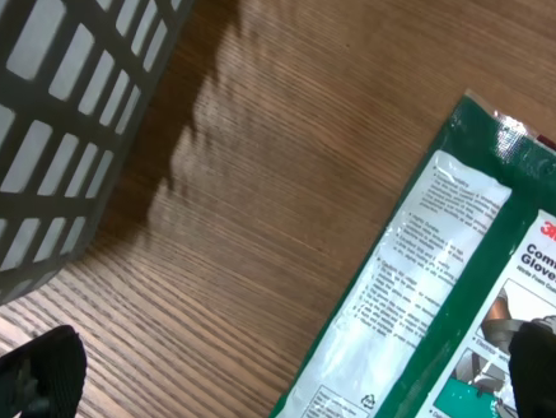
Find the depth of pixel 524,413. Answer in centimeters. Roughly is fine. 8cm.
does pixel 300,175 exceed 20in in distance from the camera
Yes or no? No.
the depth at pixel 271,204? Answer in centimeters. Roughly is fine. 26cm.
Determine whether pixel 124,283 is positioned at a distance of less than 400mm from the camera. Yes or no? Yes.
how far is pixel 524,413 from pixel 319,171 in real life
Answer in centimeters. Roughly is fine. 19cm.
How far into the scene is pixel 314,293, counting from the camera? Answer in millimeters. 258mm.
